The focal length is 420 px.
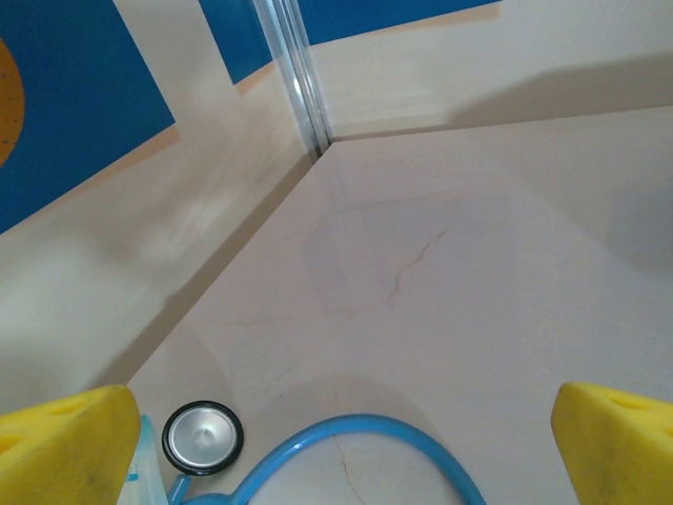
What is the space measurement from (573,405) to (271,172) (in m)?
0.507

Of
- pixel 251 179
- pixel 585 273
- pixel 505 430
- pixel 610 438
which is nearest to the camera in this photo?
pixel 610 438

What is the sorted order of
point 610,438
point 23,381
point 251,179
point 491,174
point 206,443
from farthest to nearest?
point 251,179
point 491,174
point 23,381
point 206,443
point 610,438

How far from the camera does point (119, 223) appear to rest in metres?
0.362

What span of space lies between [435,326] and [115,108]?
1.050 ft

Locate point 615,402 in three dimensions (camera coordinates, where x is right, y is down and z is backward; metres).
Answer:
(0.053, 0.029, -0.078)

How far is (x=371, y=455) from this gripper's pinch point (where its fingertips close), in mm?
146

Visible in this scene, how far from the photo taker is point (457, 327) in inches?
10.68

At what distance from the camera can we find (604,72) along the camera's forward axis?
1.512ft

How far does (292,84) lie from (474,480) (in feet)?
1.736

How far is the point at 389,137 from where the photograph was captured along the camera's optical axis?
22.15 inches

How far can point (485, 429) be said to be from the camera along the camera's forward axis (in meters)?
0.213

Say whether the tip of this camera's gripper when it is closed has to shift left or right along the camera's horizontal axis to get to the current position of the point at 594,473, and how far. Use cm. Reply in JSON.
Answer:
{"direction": "right", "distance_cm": 4.8}

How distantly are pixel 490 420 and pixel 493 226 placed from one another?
177 millimetres

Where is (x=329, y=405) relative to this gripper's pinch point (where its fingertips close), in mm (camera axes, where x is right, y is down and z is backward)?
(-6, 58, -157)

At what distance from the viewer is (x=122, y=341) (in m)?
0.368

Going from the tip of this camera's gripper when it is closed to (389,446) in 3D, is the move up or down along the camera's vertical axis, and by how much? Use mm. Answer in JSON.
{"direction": "down", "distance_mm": 69}

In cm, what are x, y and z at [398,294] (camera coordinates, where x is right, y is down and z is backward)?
(4.6, 3.2, -31.2)

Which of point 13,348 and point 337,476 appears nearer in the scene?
point 337,476

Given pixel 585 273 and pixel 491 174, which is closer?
pixel 585 273

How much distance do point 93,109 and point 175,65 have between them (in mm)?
106

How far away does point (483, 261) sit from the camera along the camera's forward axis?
12.44 inches

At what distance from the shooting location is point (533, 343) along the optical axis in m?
0.246

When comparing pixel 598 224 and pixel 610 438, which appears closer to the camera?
pixel 610 438

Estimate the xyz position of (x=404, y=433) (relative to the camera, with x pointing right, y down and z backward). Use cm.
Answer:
(3.6, 9.7, -21.8)

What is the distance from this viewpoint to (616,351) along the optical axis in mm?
227

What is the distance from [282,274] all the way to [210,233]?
13.3 centimetres
